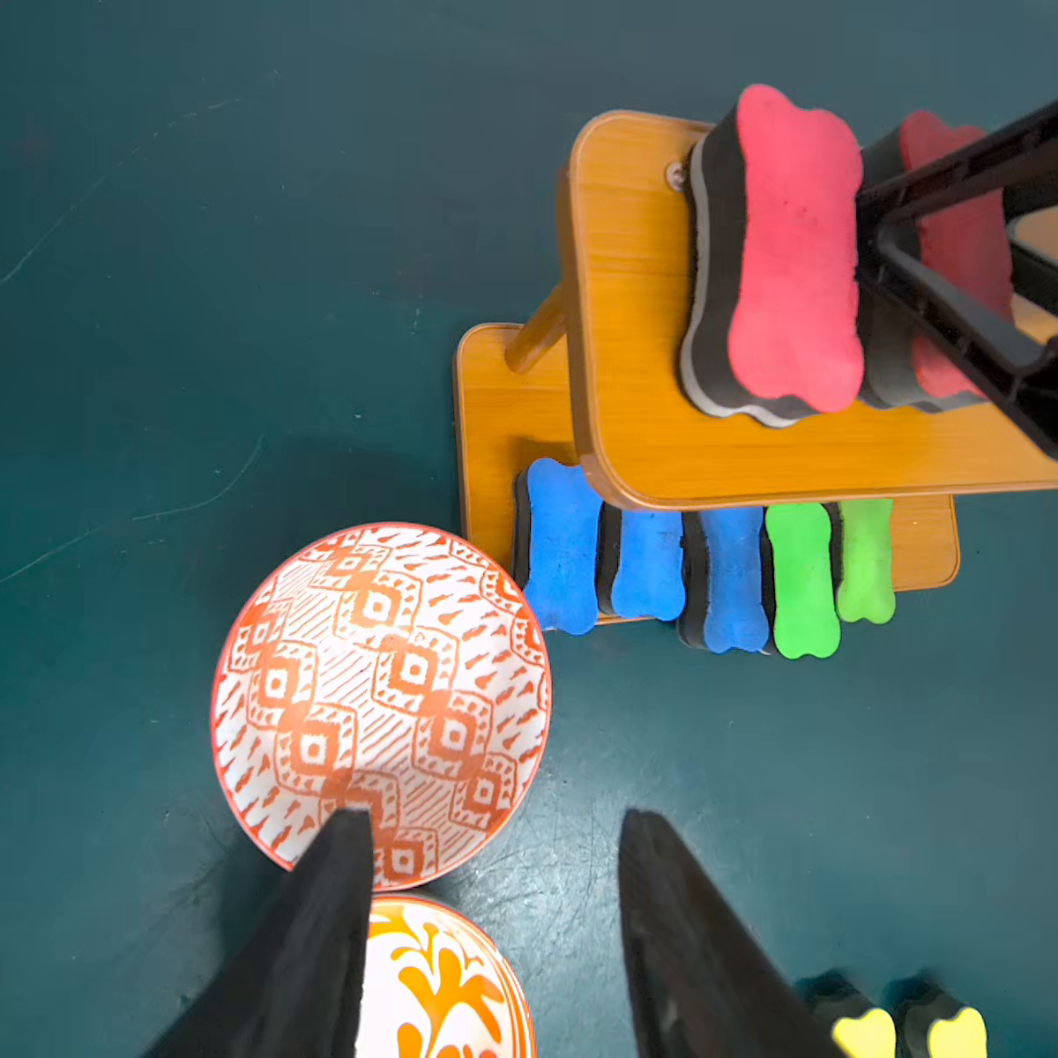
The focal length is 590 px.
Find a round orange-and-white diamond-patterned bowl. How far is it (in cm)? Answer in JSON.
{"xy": [380, 689], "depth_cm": 24.8}
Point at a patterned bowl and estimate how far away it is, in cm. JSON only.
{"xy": [439, 997], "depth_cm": 20.6}
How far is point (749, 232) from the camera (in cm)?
13.7
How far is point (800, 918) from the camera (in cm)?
30.5
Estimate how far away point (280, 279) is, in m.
0.265
